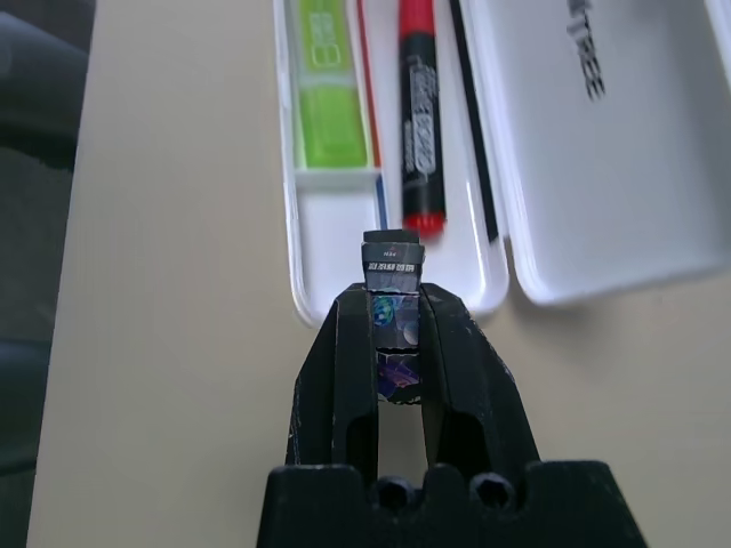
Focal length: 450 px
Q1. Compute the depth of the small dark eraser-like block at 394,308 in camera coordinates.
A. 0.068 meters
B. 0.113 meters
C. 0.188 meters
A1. B. 0.113 meters

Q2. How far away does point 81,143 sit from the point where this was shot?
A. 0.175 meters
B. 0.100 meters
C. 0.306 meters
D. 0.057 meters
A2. A. 0.175 meters

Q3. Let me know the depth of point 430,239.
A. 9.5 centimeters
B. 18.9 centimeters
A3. B. 18.9 centimeters

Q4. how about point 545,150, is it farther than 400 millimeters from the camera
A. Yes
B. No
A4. B. No

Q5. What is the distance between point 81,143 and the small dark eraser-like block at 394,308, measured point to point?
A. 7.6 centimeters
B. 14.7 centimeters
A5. B. 14.7 centimeters

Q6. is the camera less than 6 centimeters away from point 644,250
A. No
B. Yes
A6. A. No

